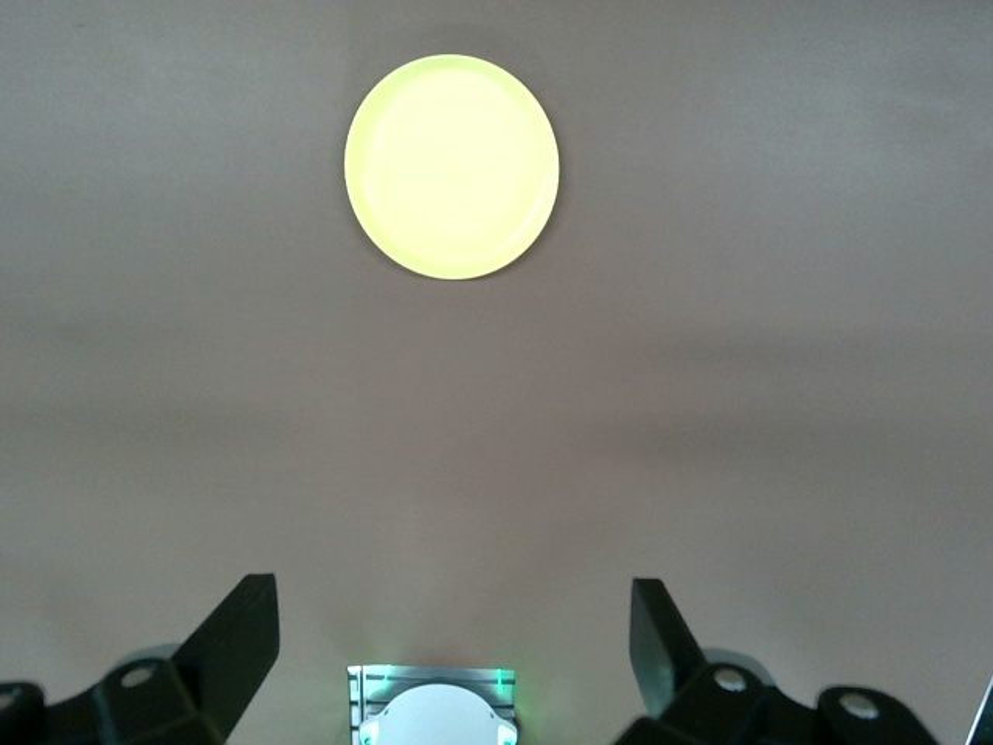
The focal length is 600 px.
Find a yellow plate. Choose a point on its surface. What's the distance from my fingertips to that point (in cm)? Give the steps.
Where the fingertips would meet: pixel (460, 593), depth ≈ 16.4 cm
Yellow plate: pixel (450, 166), depth ≈ 53.2 cm
Ahead = object depth - fingertip depth = 53.2 - 16.4 = 36.8 cm
Right of the fingertips ≈ -3.3 cm
Down from the fingertips ≈ -24.4 cm
Total distance = √(ahead² + right² + down²) = √(36.8² + (-3.3)² + (-24.4)²) = 44.3 cm
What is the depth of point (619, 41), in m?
0.507
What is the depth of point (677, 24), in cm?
50.3
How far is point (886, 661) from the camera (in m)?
0.692
